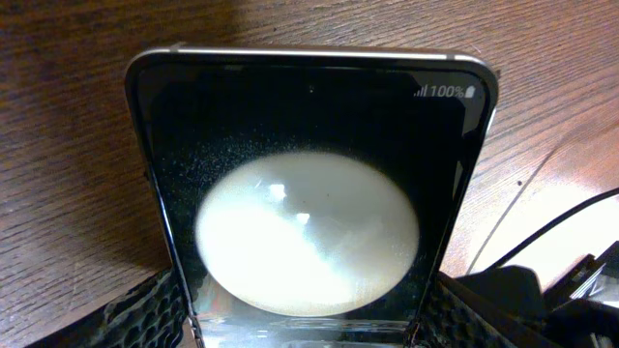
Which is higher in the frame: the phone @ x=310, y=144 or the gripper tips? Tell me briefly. The phone @ x=310, y=144 is higher in the frame.
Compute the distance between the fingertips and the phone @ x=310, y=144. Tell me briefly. About 2.0in.
